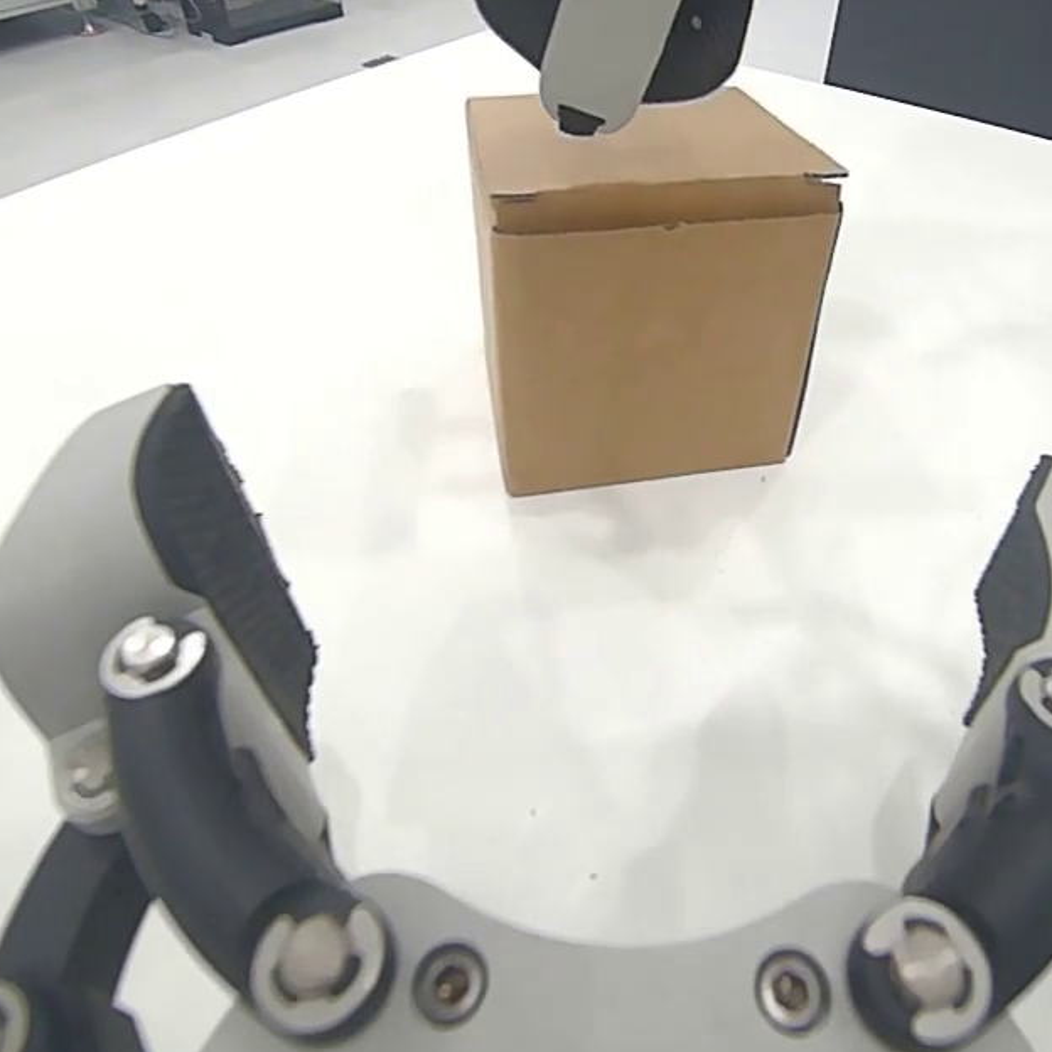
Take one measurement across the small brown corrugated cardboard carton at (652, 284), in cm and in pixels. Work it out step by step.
Real size ≈ 8.3 cm
Edges: (483, 298), (826, 270)
Size in pixels = √((826 - 483)² + (298 - 270)²) = 344 px
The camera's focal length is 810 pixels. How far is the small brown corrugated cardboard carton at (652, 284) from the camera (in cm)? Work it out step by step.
Distance = focal length · real size / size in pixels = 810 · 8.3 / 344 = 19.5 cm
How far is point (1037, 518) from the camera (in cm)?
10.6
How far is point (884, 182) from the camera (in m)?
0.389
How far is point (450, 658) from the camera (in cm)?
18.6
